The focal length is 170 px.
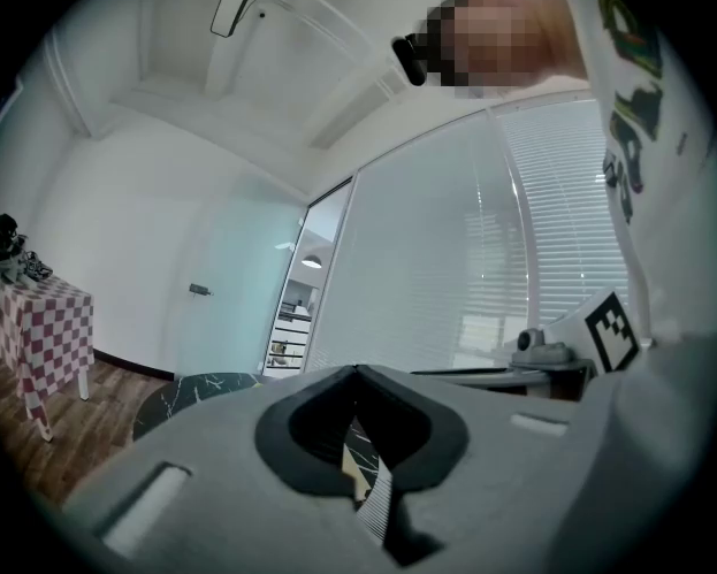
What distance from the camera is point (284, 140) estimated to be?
181.8 centimetres

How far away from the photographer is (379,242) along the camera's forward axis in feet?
3.184

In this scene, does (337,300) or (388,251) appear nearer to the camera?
(388,251)

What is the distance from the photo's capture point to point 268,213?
176.3 cm

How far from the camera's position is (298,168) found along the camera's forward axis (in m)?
1.996

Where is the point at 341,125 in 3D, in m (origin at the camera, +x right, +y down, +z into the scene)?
(-0.240, -2.254, 1.892)

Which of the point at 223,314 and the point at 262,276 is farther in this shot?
the point at 262,276

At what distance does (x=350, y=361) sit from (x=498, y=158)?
4.145 ft

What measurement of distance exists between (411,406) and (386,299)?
0.778 metres

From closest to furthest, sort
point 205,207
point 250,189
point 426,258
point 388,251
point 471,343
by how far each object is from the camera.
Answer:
point 471,343 → point 426,258 → point 388,251 → point 205,207 → point 250,189

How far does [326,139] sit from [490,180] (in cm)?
251.7

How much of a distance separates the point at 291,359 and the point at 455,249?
2516 mm

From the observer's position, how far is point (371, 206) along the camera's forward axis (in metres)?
1.113

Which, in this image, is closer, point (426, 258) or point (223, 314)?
point (426, 258)

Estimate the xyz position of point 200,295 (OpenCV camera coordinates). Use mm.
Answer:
(-1506, 83, 1324)

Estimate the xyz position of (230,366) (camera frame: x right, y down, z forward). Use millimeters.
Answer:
(-1352, 849, 1510)

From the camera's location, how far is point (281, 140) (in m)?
1.785

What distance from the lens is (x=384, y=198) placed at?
103.6 cm

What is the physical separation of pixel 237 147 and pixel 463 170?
231.1 cm

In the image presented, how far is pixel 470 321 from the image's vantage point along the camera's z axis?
1.820 feet

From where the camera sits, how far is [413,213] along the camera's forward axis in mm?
851

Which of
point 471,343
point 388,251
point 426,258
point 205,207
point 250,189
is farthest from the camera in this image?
point 250,189

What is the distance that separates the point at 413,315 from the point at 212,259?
72.34 inches
